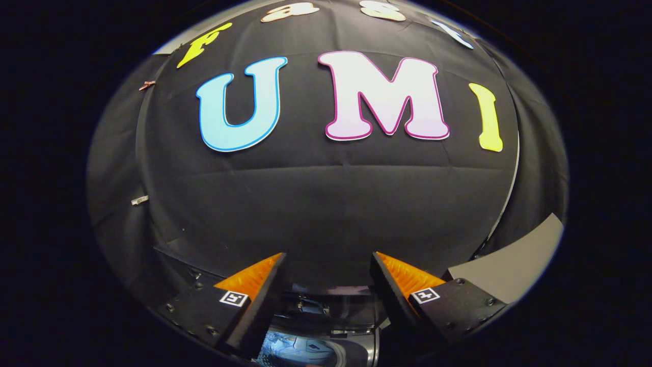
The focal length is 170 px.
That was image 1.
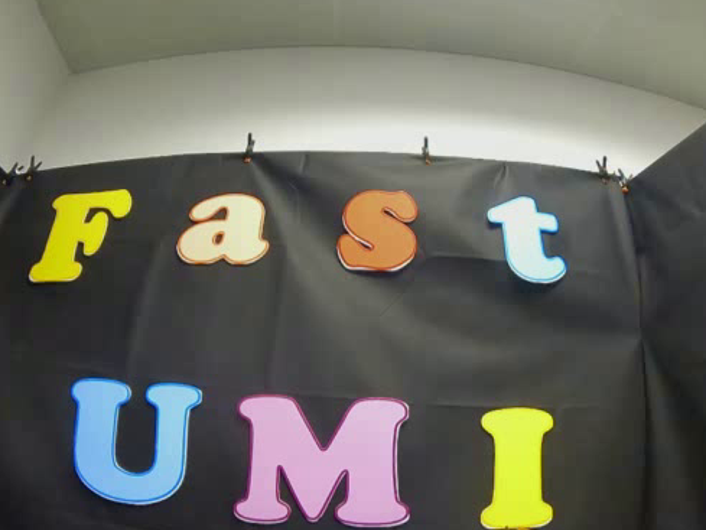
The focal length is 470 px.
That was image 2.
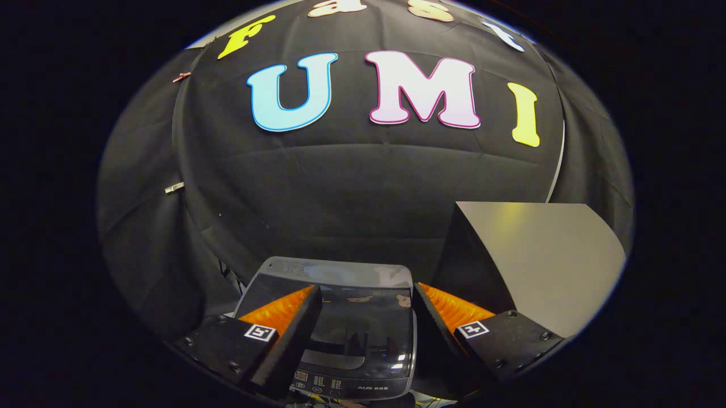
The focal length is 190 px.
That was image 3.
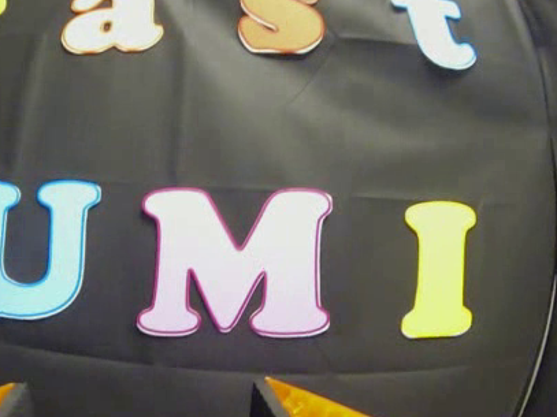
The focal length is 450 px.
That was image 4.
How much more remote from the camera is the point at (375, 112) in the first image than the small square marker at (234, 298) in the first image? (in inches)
11.8 inches

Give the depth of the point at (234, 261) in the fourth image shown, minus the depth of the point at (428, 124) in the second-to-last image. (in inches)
13.1 inches

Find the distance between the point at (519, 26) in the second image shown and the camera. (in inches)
80.6 inches

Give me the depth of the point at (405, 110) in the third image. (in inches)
18.0 inches

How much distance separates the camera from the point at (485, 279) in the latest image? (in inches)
33.8 inches

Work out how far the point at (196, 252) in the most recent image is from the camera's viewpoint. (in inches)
31.6 inches

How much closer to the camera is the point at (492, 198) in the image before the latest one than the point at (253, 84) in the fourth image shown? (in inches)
12.2 inches

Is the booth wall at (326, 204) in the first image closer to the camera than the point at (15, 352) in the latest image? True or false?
true

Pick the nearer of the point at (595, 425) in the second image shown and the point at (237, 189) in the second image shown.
the point at (595, 425) in the second image shown

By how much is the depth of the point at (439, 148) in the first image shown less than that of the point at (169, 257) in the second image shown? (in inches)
29.2 inches

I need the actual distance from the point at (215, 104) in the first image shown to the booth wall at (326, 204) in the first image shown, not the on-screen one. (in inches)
19.2 inches

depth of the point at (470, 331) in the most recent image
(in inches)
32.9 inches

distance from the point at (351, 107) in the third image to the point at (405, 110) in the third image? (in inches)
6.1 inches

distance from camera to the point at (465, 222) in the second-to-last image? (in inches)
8.1 inches

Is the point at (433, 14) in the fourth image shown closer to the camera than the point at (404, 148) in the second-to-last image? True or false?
false

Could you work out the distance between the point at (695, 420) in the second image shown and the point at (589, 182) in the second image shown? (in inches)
31.3 inches

